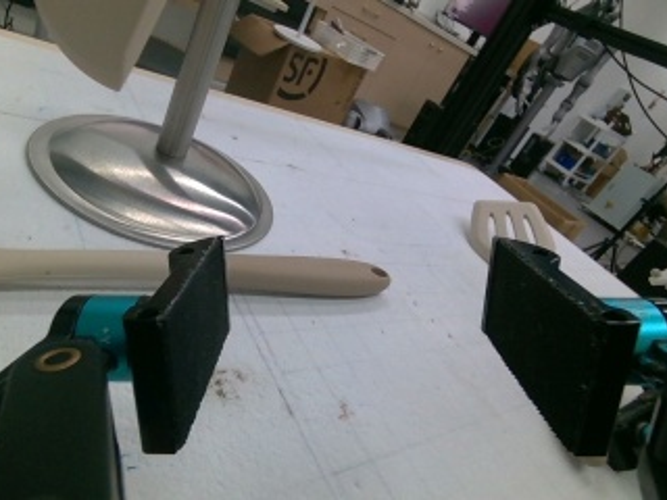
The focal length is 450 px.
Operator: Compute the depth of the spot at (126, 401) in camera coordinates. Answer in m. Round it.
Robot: Around 0.15 m
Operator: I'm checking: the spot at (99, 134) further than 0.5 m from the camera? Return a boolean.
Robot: False
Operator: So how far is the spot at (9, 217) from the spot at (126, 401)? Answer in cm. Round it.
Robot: Around 11 cm
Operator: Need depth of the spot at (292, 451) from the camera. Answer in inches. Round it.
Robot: Around 7 in
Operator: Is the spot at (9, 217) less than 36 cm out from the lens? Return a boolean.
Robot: True
